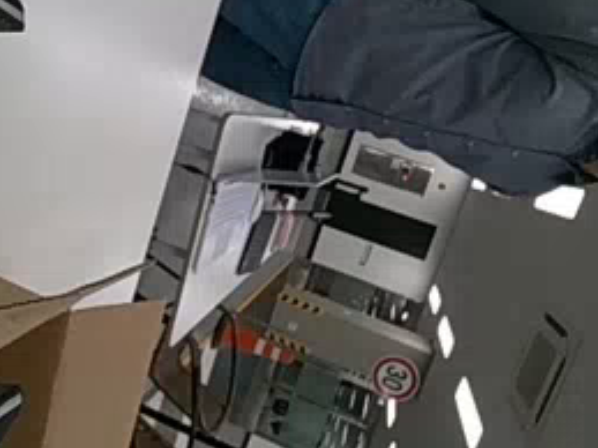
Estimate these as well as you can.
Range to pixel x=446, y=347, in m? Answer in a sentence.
From where the picture was taken, pixel x=446, y=347 is about 7.27 m away.
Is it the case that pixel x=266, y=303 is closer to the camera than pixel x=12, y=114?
No.
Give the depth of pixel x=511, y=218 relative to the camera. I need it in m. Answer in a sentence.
Along the camera's viewing axis, pixel x=511, y=218 is 6.32 m out.
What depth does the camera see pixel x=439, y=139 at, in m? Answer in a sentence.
Pixel x=439, y=139 lies at roughly 1.01 m from the camera.
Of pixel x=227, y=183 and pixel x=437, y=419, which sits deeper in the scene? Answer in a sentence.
Looking at pixel x=227, y=183 and pixel x=437, y=419, the one further back is pixel x=437, y=419.
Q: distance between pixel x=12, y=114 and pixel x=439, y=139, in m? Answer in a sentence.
Going straight from pixel x=12, y=114 to pixel x=439, y=139 covers 0.84 m.
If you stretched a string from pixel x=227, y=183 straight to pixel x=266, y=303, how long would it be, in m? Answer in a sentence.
Taking depth into account, pixel x=227, y=183 and pixel x=266, y=303 are 6.43 m apart.
